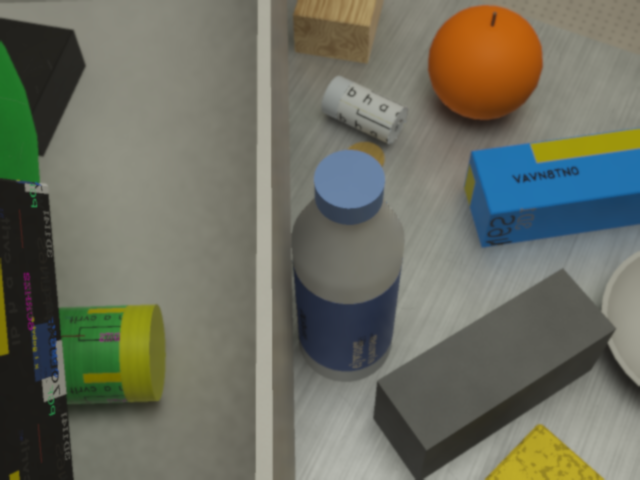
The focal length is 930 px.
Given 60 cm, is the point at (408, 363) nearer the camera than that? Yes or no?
Yes.
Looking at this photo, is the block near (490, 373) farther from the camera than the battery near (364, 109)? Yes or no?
No.
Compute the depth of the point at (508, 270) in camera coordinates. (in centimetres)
~55.1 cm.
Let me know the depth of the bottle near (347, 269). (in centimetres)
~41.4 cm.
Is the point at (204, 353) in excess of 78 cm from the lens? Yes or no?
No.
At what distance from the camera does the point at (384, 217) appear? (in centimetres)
~41.1 cm.
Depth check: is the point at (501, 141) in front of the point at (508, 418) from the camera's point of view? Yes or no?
No.
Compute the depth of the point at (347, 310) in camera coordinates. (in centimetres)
~44.0 cm.
